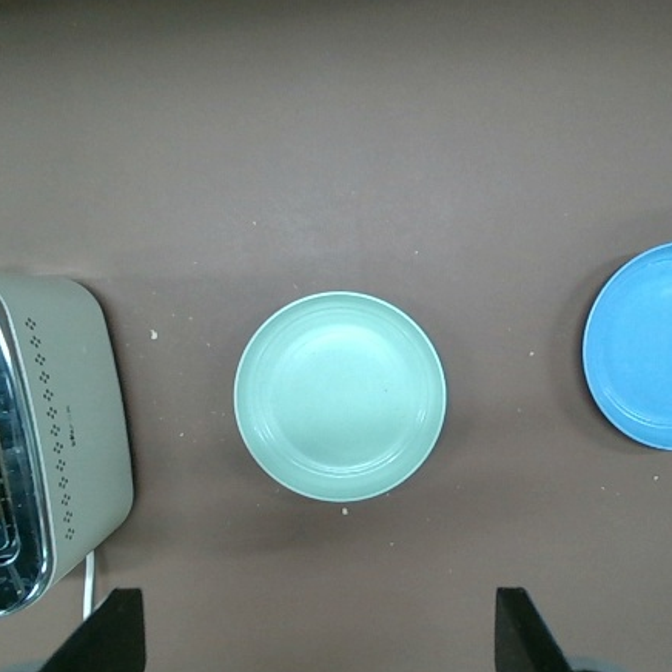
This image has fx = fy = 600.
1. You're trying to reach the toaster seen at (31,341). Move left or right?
Left
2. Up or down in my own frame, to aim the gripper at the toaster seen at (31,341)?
Up
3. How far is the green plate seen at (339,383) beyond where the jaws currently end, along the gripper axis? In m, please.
0.416m
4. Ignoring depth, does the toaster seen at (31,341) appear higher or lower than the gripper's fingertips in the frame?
Higher
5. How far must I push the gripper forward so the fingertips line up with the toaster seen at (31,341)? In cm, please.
26.8cm
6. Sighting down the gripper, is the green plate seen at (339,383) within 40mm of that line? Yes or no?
Yes
